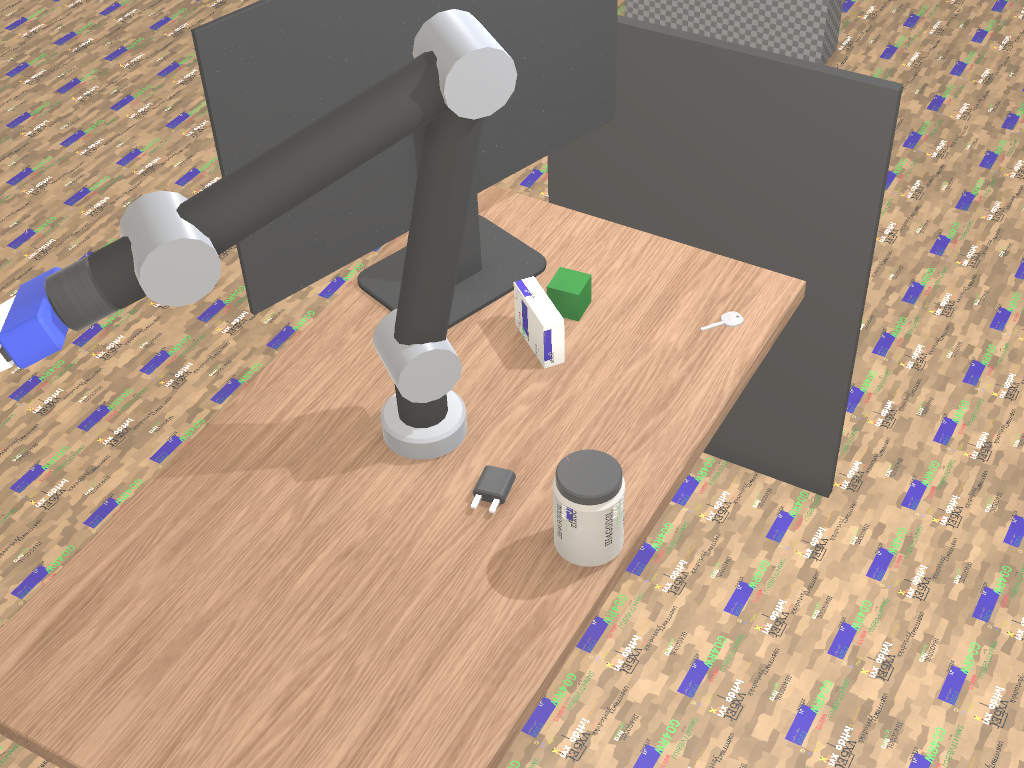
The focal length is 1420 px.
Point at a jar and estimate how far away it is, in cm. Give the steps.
Pixel: (588, 508)
Opposite edges: (589, 449), (589, 566)
Size in pixels = 566 − 449 = 117 px
Real size ≈ 12.9 cm
Depth = focal length × real size / size in pixels = 1420 × 12.9 / 117 = 156.6 cm
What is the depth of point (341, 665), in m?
1.46
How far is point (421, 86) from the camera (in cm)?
136.5
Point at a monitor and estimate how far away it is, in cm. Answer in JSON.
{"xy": [346, 52], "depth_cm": 159.6}
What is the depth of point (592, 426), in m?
1.70
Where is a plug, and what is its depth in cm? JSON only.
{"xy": [493, 486], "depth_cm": 161.3}
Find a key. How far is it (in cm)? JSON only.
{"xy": [727, 320], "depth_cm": 183.2}
